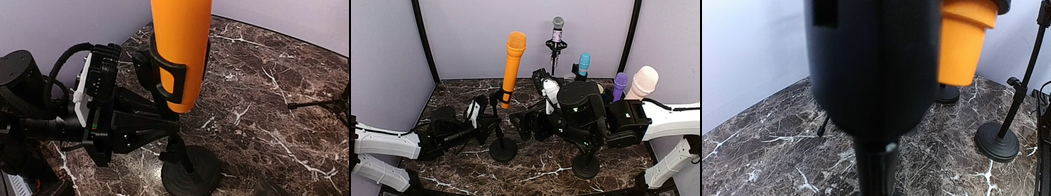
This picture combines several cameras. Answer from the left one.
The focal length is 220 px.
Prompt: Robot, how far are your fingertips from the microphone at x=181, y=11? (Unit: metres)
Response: 0.087 metres

